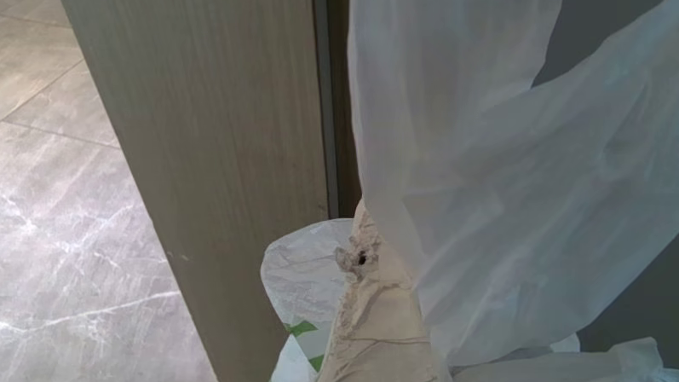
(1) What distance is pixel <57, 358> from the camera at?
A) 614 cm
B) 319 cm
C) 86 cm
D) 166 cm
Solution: C
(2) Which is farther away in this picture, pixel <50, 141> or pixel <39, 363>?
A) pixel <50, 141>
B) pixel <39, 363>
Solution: A
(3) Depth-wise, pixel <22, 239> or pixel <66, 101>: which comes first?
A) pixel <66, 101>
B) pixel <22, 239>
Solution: B
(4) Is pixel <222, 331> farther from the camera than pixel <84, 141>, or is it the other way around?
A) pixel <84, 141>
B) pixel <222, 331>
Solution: A
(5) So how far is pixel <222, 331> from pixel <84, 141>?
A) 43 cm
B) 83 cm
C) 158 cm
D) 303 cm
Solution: B
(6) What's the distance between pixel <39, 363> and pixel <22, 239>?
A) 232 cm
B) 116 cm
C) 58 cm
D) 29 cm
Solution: D
